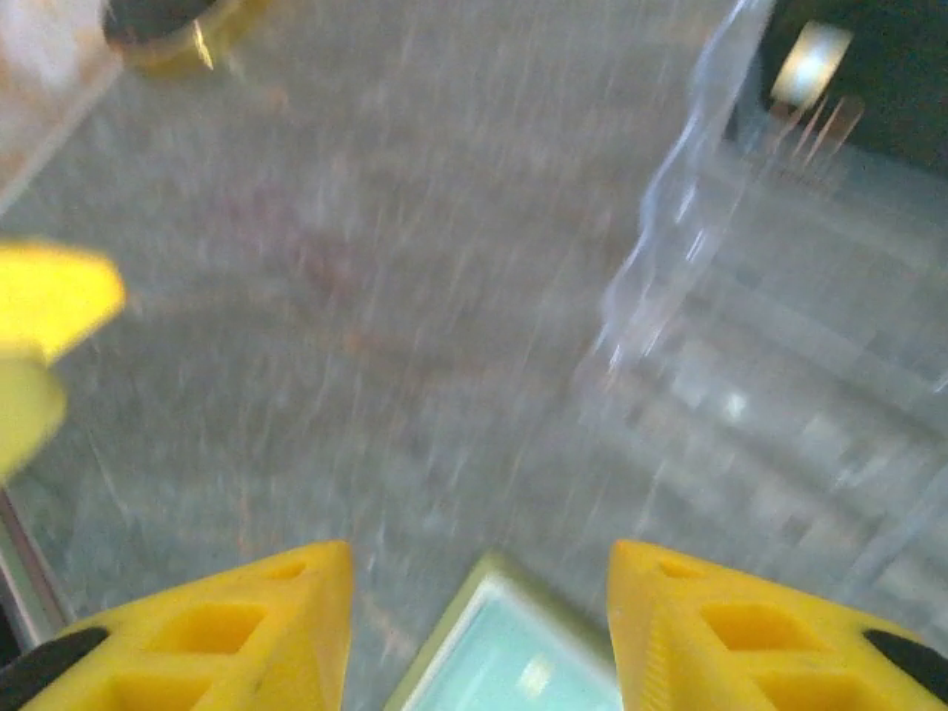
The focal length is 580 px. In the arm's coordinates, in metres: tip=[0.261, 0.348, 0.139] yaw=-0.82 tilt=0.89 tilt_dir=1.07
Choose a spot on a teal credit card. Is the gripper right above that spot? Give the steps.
Teal credit card: pixel (526, 670)
Where the gripper would land: (612, 573)
Error right in the picture ≈ -0.029 m
Error up in the picture ≈ -0.030 m
Picture right, in the arm's axes = (cos(yaw), sin(yaw)) = (cos(-0.82), sin(-0.82)) = (0.682, -0.731)
Picture up, in the arm's axes = (-sin(yaw), cos(yaw)) = (0.731, 0.682)
Move = error right × picture right + error up × picture up = -0.029 × (0.682, -0.731) + (-0.030) × (0.731, 0.682) = (-0.042, 0.001) m
Target = tip + move = (0.261, 0.348) + (-0.042, 0.001) = (0.219, 0.349) m
Length of the move = √((-0.042)² + 0.001²) = 0.042 m
Lined up (within 0.02 m)? 0.042 ≥ 0.02, so no
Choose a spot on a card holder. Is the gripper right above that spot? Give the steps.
Card holder: pixel (440, 664)
Where the gripper would land: (612, 573)
Error right in the picture ≈ -0.061 m
Error up in the picture ≈ -0.029 m
Picture right, in the arm's axes = (cos(yaw), sin(yaw)) = (cos(-0.82), sin(-0.82)) = (0.682, -0.731)
Picture up, in the arm's axes = (-sin(yaw), cos(yaw)) = (0.731, 0.682)
Move = error right × picture right + error up × picture up = -0.061 × (0.682, -0.731) + (-0.029) × (0.731, 0.682) = (-0.063, 0.025) m
Target = tip + move = (0.261, 0.348) + (-0.063, 0.025) = (0.198, 0.373) m
Length of the move = √((-0.063)² + 0.025²) = 0.068 m
Lined up (within 0.02 m)? 0.068 ≥ 0.02, so no
